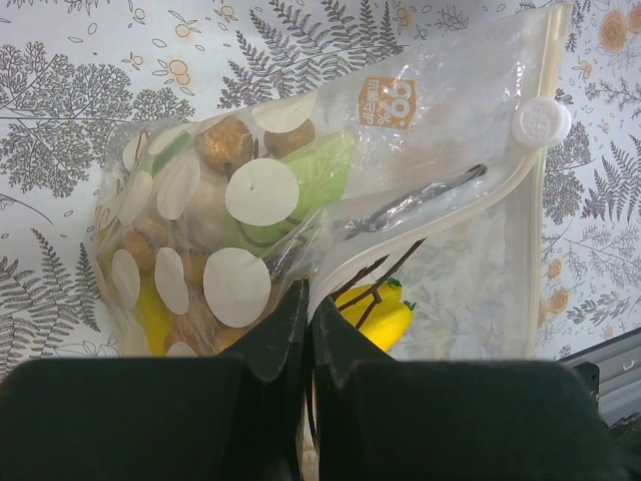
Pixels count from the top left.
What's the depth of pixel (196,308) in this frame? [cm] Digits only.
16.4
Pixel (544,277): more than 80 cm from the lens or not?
nope
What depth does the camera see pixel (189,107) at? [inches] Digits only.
10.5
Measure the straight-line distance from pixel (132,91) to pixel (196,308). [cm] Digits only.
16.8
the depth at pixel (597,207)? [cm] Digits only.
42.9
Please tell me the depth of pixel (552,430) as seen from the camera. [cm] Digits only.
2.9
